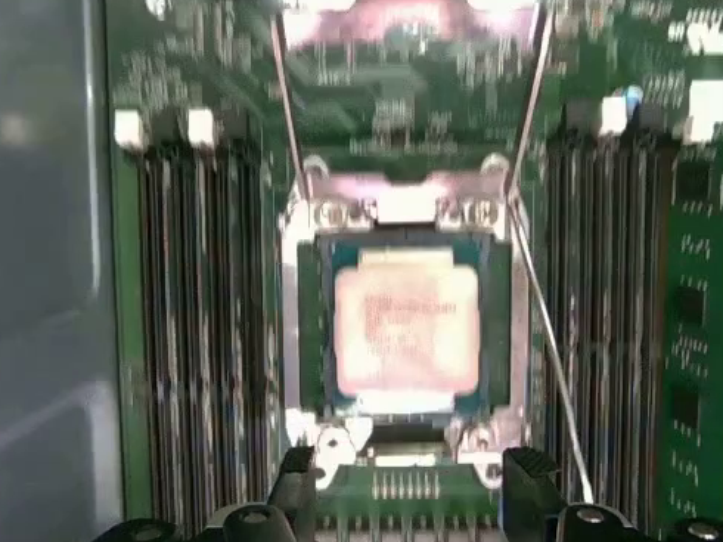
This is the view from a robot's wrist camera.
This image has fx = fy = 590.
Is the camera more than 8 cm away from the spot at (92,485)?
Yes.
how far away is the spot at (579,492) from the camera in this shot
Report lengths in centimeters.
The depth is 18.4 cm.
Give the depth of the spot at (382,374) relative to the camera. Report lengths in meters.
The depth is 0.177 m.
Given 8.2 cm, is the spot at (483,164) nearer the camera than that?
No.
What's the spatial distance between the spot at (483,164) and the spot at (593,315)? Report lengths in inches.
Straight line: 2.3 in.
